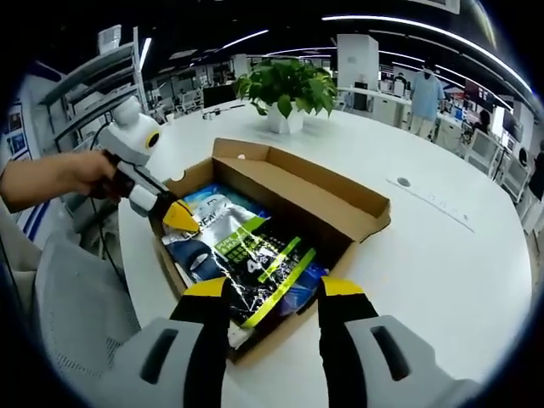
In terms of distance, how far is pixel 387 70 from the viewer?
3.733 meters

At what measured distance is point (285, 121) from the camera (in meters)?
0.605

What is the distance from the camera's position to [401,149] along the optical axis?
0.522 metres

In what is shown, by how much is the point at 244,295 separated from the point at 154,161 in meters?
0.685

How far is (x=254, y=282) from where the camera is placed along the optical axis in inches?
6.21

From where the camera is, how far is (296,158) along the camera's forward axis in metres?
0.375

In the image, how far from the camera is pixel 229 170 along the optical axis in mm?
295

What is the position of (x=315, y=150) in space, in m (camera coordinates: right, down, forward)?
(0.130, -0.153, 0.517)

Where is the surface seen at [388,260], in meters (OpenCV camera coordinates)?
(0.177, 0.092, 0.223)

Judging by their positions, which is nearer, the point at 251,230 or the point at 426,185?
the point at 251,230

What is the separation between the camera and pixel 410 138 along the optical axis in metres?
0.623

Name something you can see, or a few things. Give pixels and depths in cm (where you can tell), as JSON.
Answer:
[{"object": "plant", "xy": [289, 89], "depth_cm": 49.5}, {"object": "white bench", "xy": [442, 255]}, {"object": "pouch", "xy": [255, 259], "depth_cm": 18.2}]

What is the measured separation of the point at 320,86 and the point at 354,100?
442.8 cm

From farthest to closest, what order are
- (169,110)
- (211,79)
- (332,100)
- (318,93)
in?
(211,79) → (169,110) → (332,100) → (318,93)

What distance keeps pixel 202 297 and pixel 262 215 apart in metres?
0.169

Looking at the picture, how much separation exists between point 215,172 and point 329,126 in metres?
0.575

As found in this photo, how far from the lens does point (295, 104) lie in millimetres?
537

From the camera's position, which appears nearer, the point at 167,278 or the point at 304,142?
the point at 167,278
